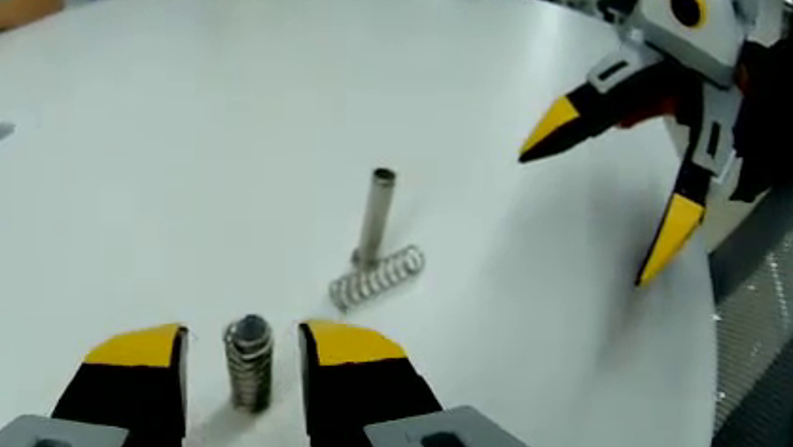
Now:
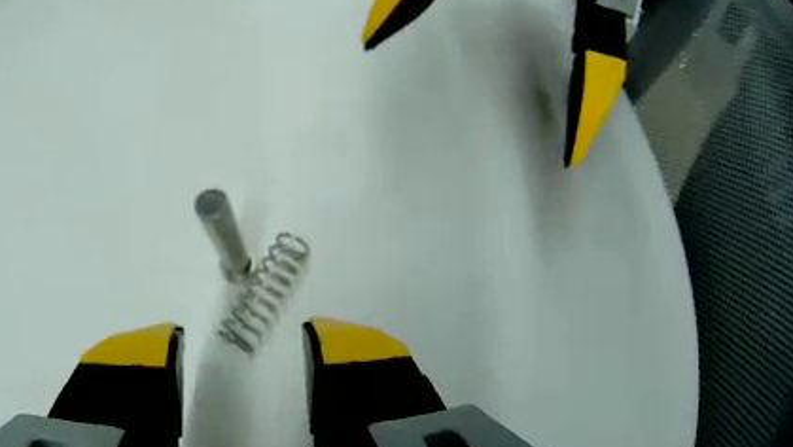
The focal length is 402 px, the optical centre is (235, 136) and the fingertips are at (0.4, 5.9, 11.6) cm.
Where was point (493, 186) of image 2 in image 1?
[580, 302]
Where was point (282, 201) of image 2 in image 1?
[419, 234]
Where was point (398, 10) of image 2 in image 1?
[550, 137]
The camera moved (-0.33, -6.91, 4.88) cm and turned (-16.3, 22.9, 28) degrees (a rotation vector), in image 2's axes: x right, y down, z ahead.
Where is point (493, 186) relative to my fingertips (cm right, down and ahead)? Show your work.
Same point in image 1: (580, 302)
Lens distortion: too large to triangulate
Depth by eye ≈ 17.4 cm
Right of the camera ≈ 13.1 cm
Down from the camera ≈ 2.6 cm
From the fingertips = (right, down, depth) - fingertips = (13.1, 2.6, 17.4) - (0.4, 5.9, 11.6) = (12.7, -3.3, 5.8) cm
If I closed now, would that point be between the fingertips? no
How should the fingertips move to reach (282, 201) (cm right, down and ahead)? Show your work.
Same point in image 1: (419, 234)
Lens distortion: large, but it mostly cancels out here
With the camera's turn undone = (419, 234) rotated by (16.3, -22.9, -28) degrees = (246, 66)
Shift in y = 66 - 201 = -135 px
Pixels from centre = 66 - 136 = -70 px
Depth = (focal length * move down - pixels from centre * move ahead) / shift = (402 * (-6.91) - (-70) * 4.88) / (-135) = (-2777.82 - (-341.6)) / (-135) = -2436.22 / (-135) = 18.0 cm
Right of the camera = (x - centre x) * depth / focal length = (282 - 235) * 18.0 / 402 = 2.1 cm
Down from the camera = (y - centre y) * depth / focal length = (201 - 136) * 18.0 / 402 = 2.9 cm
From the fingertips = (right, down, depth) - fingertips = (2.1, 2.9, 18.0) - (0.4, 5.9, 11.6) = (1.7, -3.0, 6.4) cm
If I closed now, would that point be between the fingertips? no
